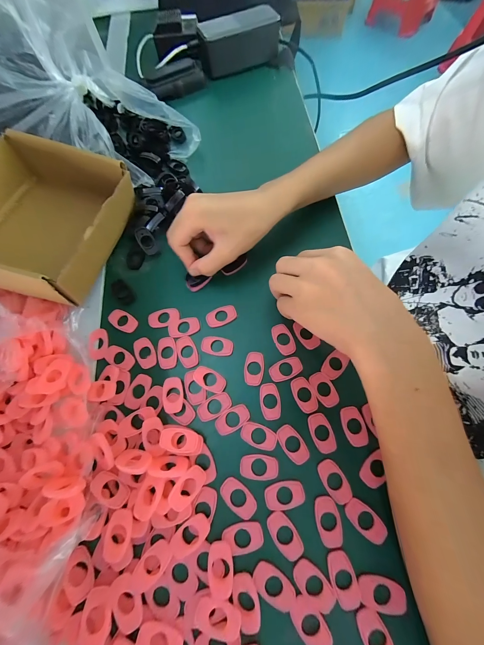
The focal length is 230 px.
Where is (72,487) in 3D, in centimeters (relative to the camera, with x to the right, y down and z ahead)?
(-13.6, 13.3, 18.9)

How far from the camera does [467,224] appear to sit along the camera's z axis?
8.18 inches

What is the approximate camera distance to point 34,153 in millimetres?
266

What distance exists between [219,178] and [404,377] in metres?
0.58

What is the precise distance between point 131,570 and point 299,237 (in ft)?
1.17

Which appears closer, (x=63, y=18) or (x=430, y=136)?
(x=430, y=136)

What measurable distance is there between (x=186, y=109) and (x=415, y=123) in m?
0.36

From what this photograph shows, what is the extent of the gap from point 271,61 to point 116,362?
0.56 meters

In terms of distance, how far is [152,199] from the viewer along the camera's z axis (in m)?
0.30

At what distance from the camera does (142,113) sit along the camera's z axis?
0.34 metres

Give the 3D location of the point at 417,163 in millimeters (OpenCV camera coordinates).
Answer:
(206, -186, 276)

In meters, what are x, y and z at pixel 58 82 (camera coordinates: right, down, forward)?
(-0.221, -0.289, 0.283)

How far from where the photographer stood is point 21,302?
0.25 m

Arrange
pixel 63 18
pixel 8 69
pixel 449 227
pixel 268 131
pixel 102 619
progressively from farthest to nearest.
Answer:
pixel 268 131 > pixel 63 18 > pixel 8 69 > pixel 449 227 > pixel 102 619

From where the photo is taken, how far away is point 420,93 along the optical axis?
0.25 metres

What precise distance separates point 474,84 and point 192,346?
34.9cm

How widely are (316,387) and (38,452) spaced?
256 millimetres

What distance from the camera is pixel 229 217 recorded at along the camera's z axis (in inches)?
8.44

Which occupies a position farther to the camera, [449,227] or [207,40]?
[207,40]

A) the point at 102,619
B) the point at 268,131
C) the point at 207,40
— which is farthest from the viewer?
the point at 268,131

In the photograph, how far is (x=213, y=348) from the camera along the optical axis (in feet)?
0.79

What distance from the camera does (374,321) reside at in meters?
0.16

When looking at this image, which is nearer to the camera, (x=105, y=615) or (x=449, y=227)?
(x=105, y=615)
